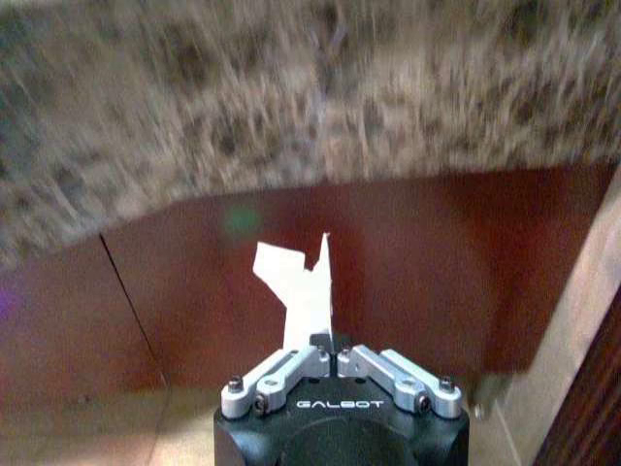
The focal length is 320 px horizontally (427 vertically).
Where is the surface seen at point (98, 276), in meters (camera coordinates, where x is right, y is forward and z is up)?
(-0.367, 0.537, -0.044)

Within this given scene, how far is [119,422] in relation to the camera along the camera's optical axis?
0.867 m

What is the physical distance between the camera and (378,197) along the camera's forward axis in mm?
463

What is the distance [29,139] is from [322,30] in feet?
1.046

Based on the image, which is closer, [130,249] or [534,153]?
[534,153]

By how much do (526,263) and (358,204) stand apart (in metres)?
0.303

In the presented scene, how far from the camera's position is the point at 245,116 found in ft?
1.214

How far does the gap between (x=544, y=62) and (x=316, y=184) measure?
0.900 feet

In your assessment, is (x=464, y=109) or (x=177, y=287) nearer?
(x=464, y=109)

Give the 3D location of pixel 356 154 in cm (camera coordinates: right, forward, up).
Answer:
(5.3, 39.4, 8.1)

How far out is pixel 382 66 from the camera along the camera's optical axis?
1.130 feet

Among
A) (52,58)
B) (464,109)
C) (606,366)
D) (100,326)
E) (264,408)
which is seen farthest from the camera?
(100,326)

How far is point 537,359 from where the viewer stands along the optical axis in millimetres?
637

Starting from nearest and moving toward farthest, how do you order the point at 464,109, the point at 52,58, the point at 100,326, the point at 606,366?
the point at 52,58 → the point at 464,109 → the point at 606,366 → the point at 100,326

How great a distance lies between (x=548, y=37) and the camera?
12.98 inches

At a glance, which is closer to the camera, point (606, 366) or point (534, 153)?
point (534, 153)

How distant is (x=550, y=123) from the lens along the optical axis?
0.374 meters

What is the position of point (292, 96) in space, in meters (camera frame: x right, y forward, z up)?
(-0.024, 0.360, 0.123)

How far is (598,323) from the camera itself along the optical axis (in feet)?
1.618

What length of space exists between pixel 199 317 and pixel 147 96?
33.3 centimetres

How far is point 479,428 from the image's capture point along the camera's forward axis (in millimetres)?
791

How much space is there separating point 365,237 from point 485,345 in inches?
12.84

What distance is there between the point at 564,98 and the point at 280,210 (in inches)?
14.38
